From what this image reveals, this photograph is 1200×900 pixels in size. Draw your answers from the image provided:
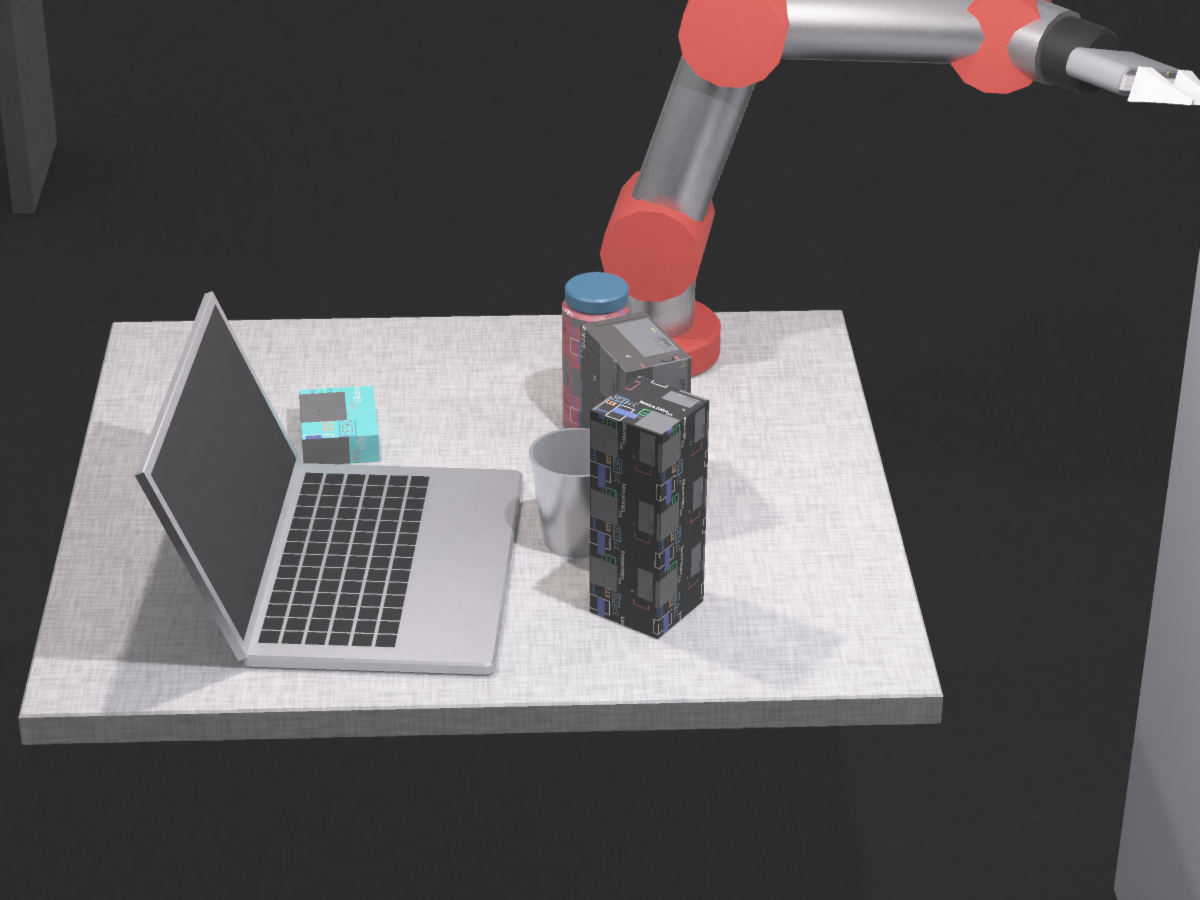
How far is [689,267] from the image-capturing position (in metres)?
2.483

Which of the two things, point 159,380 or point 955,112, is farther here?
point 955,112

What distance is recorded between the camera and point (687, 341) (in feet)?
8.339

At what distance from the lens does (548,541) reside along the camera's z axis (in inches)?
89.96

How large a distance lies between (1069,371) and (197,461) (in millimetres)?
2266

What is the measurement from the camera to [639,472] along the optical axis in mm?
2107

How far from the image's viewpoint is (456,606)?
2.195 meters

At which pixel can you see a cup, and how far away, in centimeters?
[563, 489], 223.5 centimeters

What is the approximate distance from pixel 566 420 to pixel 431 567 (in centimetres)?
26.2

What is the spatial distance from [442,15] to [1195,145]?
5.077 feet

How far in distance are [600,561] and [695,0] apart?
0.524 metres

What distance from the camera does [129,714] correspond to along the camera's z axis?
2.088 metres

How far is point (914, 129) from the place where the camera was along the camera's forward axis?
4946mm

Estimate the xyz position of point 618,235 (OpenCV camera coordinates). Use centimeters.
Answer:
(1.7, -20.0, 247.9)

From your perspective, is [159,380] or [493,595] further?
[159,380]

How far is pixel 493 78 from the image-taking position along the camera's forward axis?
514.3 centimetres

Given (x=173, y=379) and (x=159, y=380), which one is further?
(x=159, y=380)

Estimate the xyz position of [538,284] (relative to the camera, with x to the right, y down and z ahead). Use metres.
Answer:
(-0.102, -0.274, 4.400)
